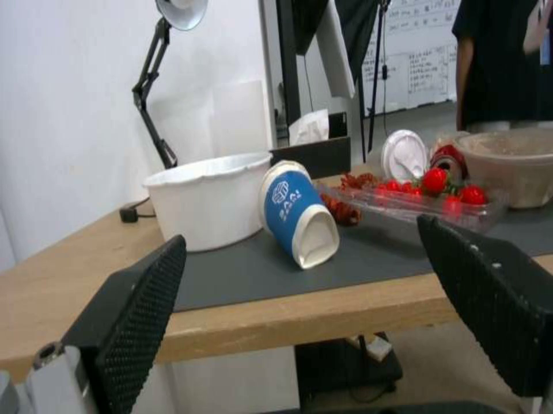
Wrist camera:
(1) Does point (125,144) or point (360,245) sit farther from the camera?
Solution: point (125,144)
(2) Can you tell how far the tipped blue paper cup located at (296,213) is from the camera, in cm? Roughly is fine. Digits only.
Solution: 33
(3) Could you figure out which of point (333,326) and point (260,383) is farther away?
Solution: point (260,383)
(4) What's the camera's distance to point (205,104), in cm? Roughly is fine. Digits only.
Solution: 84
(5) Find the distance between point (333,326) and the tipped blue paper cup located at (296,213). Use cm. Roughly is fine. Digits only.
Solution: 11
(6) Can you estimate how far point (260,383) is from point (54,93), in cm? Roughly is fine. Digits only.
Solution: 98
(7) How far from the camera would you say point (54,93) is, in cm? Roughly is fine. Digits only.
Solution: 84
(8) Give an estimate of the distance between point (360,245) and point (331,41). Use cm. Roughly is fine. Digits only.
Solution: 117
